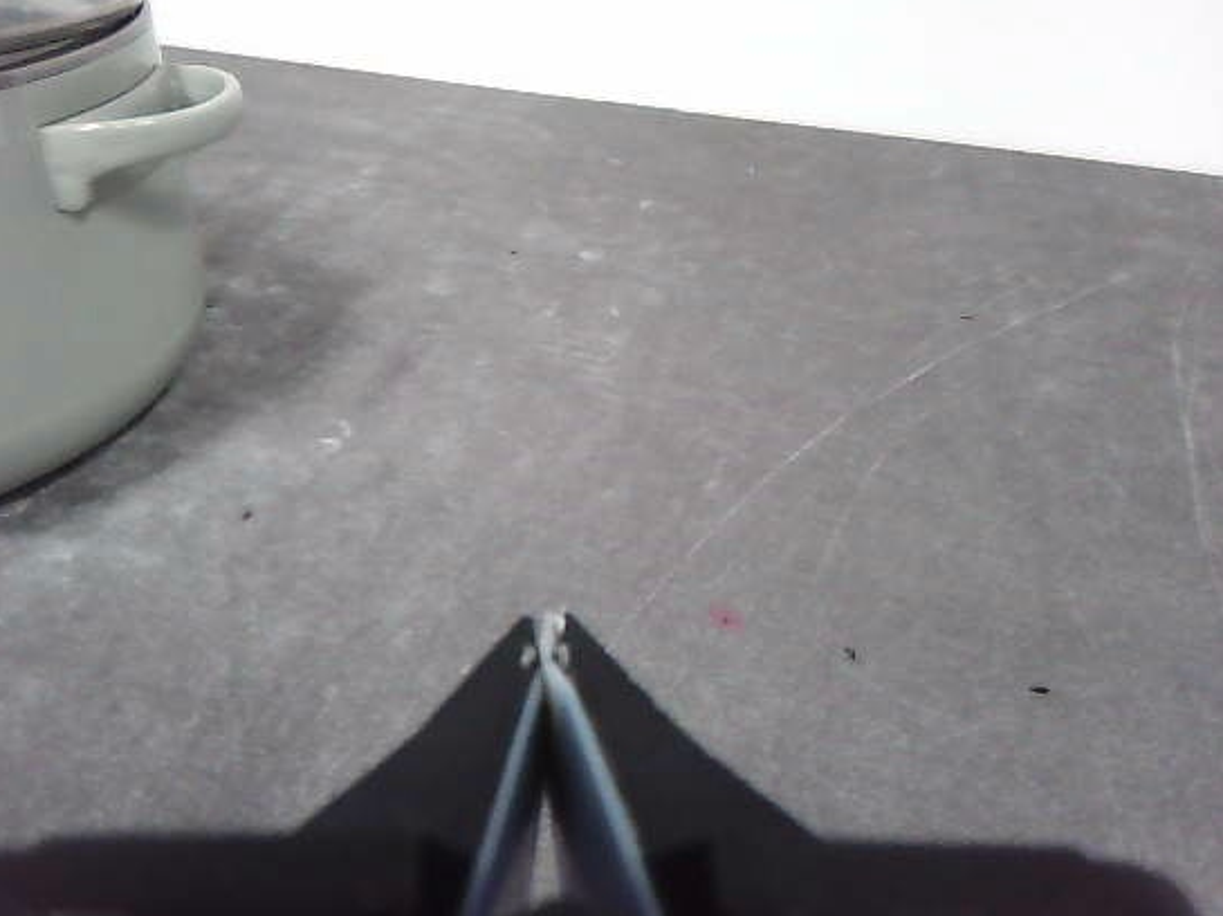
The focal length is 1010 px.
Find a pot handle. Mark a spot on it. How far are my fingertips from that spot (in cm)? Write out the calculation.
Where the fingertips would meet: pixel (546, 641), depth ~ 13.4 cm
Pot handle: pixel (84, 151), depth ~ 28.1 cm
Forward = object depth - fingertip depth = 28.1 - 13.4 = 14.7 cm
Right of the fingertips ~ -12.8 cm
Down from the fingertips ~ -10.7 cm
Total distance = sqrt(forward**2 + right**2 + down**2) = sqrt(14.7**2 + (-12.8)**2 + (-10.7)**2) = 22.2 cm
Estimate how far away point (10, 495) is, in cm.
33.5
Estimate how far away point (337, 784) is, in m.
0.25
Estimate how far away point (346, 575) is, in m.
0.31
